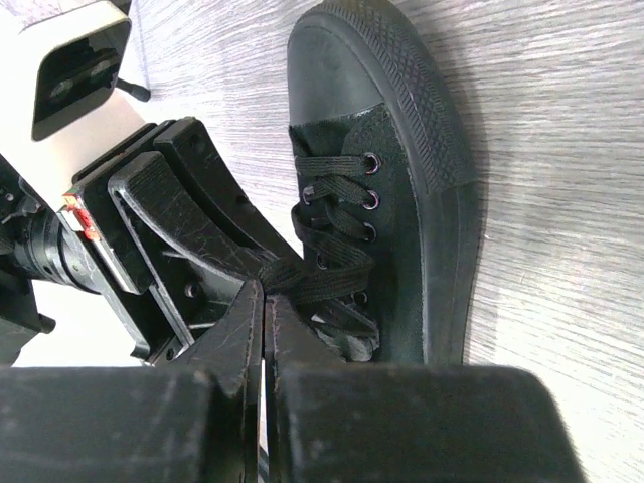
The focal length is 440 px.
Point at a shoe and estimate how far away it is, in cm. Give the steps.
Location: (385, 213)
Edges: (298, 182), (475, 181)
Size in the image = sqrt((475 - 298)^2 + (182 - 181)^2) = 177 px
Actual size ≈ 8.2 cm
Distance from the camera = focal length * actual size / size in the image = 440 * 8.2 / 177 = 20.4 cm
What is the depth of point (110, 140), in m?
0.178
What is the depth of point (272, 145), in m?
0.322
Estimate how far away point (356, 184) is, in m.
0.188
